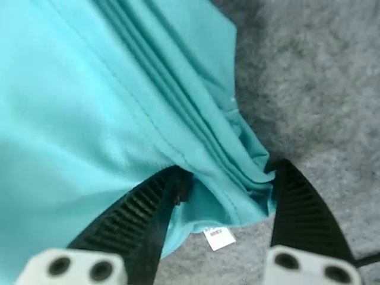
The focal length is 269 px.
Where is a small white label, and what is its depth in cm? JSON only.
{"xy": [217, 237], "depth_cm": 14.2}
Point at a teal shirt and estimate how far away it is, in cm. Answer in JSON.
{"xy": [89, 106], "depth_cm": 10.7}
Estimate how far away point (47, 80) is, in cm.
10.2
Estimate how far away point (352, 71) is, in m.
0.09
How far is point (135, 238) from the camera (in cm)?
8.8
